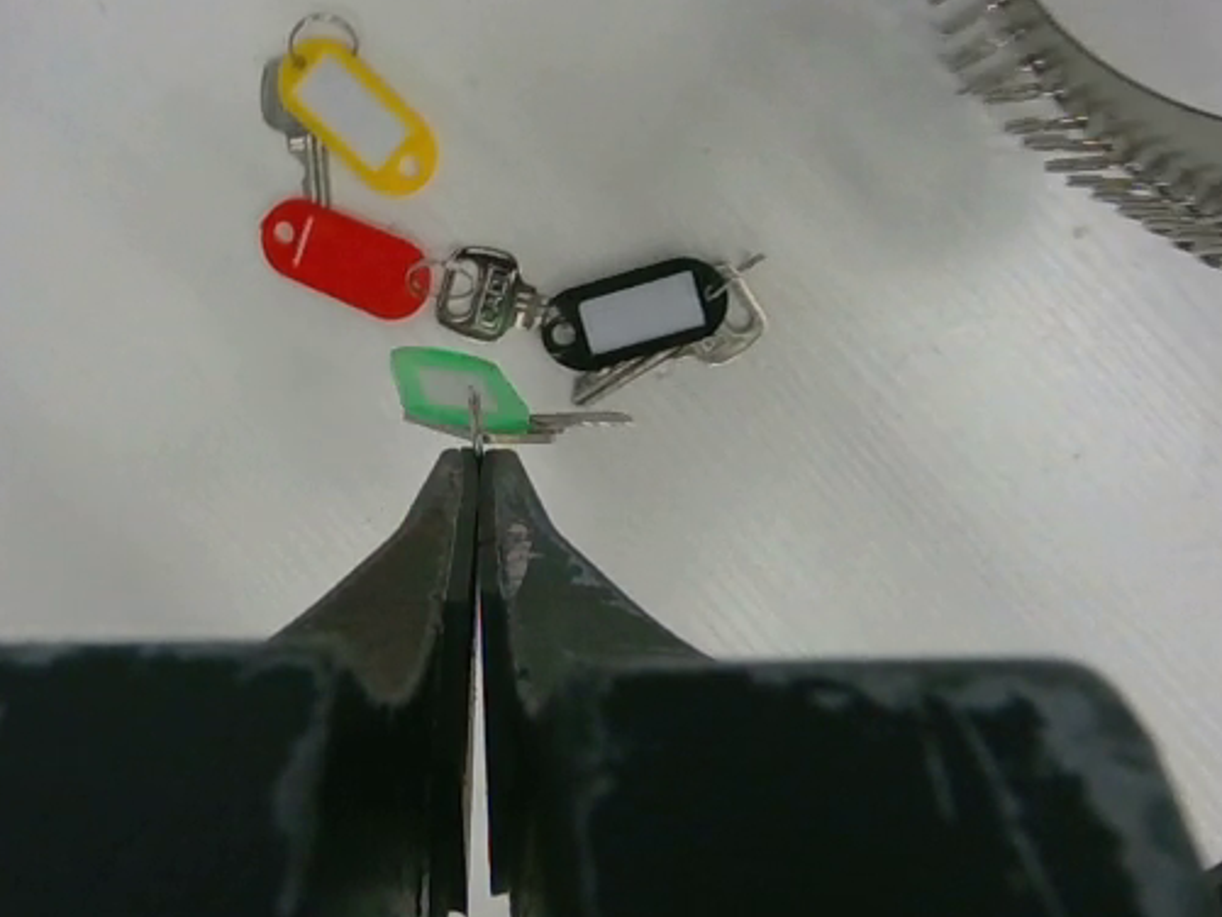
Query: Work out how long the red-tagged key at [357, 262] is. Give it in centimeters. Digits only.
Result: 4.8
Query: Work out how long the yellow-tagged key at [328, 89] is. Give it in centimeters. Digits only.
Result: 4.8
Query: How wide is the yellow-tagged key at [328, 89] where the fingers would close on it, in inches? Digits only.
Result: 0.9
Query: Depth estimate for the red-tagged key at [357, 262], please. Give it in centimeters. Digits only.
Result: 25.1
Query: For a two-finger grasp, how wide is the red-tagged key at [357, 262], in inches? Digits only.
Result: 0.8
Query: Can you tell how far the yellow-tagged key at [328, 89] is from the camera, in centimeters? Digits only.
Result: 24.7
